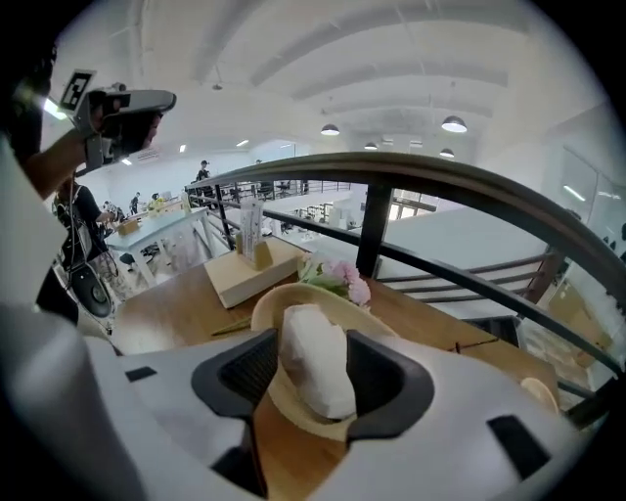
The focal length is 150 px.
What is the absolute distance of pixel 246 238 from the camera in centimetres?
32.2

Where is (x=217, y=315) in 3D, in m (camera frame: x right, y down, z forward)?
(-0.197, 0.125, 0.267)

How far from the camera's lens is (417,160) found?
23.0 cm

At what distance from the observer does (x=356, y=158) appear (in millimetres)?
305

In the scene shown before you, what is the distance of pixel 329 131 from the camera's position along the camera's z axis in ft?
10.759

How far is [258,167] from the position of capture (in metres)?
0.578

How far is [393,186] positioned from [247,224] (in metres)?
0.333

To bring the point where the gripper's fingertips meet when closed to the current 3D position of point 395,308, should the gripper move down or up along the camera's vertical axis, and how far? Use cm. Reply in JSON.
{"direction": "down", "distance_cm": 5.4}

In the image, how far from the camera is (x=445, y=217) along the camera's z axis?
1.169m

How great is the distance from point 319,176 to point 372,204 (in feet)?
0.570

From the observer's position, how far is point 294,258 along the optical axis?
1.144ft

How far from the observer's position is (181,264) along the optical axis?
65.82 inches

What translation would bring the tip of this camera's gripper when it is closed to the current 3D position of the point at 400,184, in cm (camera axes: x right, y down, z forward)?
(19.6, -20.6, 16.5)

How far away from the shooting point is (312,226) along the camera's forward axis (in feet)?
1.796

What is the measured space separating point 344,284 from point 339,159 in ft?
0.996

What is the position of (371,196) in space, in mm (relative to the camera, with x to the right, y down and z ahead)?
(144, -145, 332)

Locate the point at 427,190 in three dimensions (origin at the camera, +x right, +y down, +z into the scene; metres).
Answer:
(0.232, -0.131, 0.238)

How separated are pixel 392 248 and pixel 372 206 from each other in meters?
0.118

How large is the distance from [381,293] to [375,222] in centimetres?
17.4

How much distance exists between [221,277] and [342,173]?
382 mm
